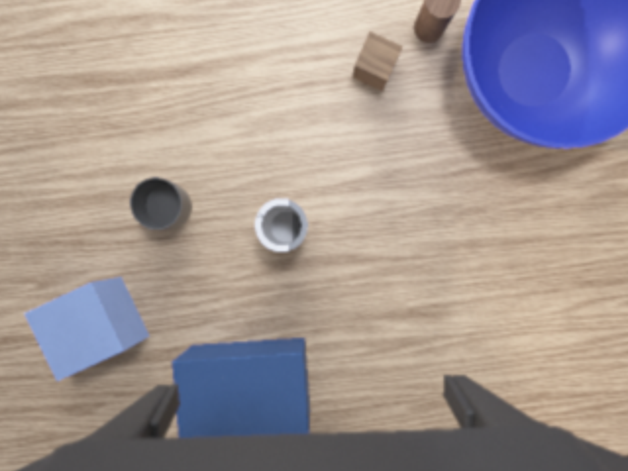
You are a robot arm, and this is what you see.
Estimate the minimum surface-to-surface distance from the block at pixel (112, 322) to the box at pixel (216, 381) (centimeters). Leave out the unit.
4

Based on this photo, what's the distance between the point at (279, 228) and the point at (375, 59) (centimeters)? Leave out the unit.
16

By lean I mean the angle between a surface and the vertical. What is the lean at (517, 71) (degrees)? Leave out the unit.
90

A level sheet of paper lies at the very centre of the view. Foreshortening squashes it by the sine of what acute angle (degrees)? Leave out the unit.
89

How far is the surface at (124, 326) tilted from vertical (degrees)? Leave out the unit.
1

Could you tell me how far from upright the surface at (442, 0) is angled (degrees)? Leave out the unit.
90

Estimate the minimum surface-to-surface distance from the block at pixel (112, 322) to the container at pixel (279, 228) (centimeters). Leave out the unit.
13

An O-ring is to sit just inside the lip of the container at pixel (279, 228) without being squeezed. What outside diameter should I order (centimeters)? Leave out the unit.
3

